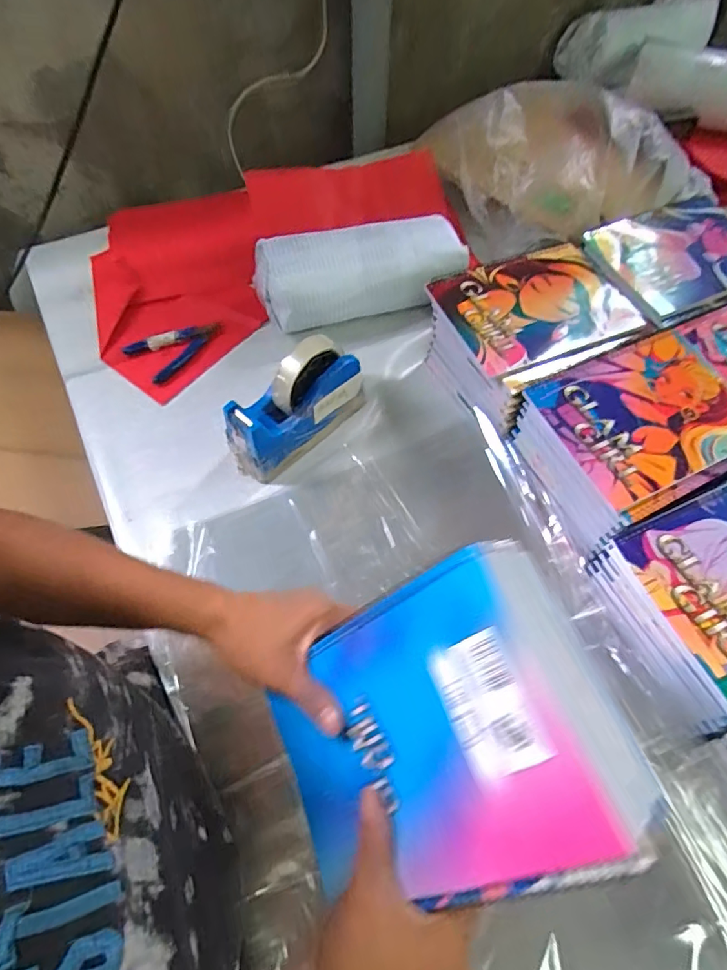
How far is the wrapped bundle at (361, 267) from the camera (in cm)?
65.0
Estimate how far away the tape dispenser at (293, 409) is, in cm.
53.7
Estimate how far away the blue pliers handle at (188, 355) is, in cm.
63.4
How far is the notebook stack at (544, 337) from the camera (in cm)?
58.2
